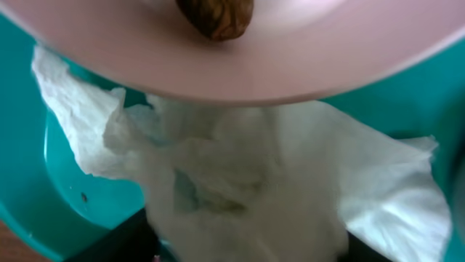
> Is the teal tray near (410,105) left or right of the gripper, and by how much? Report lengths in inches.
2.7 in to the right
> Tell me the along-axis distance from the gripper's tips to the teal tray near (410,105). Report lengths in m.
about 0.015 m
